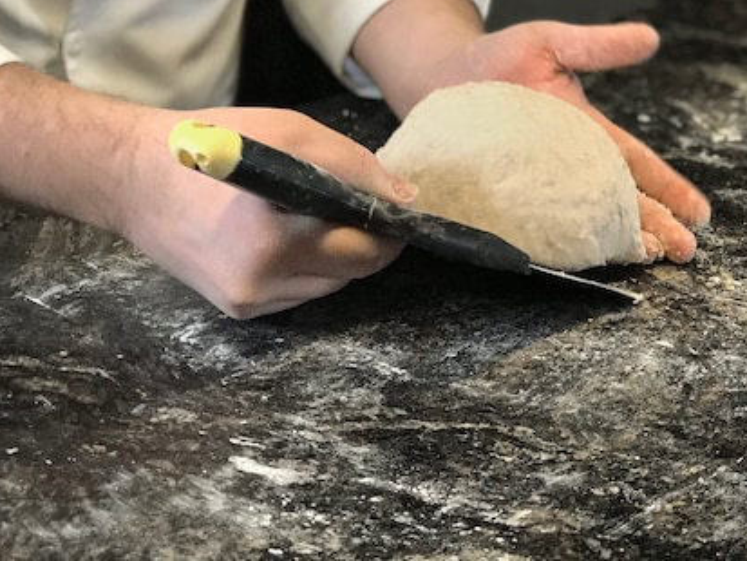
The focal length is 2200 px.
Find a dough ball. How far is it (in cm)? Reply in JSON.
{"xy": [521, 172], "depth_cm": 106.2}
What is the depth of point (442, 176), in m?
1.067
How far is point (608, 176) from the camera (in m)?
1.070
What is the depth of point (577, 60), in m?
1.149
